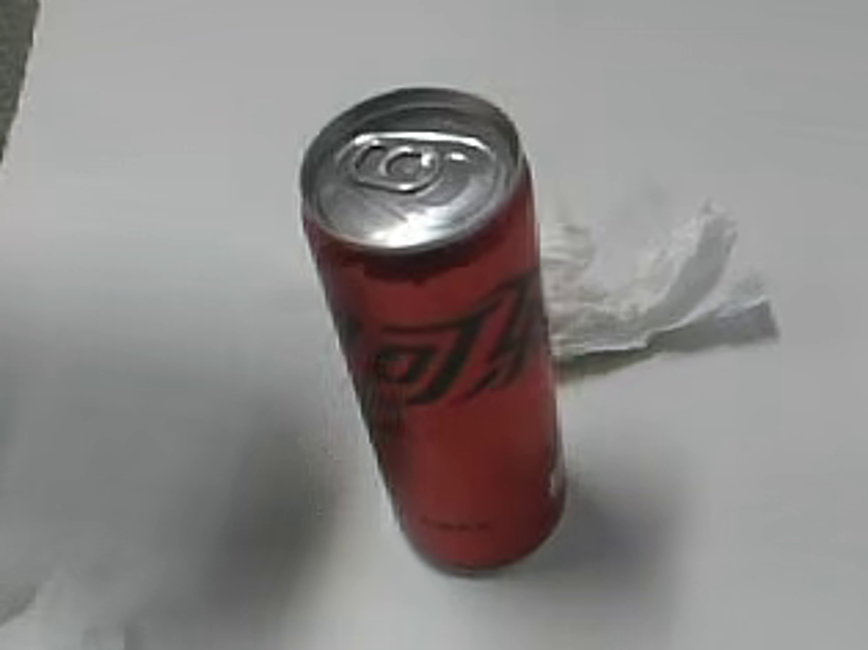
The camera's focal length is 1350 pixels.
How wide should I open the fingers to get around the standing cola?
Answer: 53 millimeters
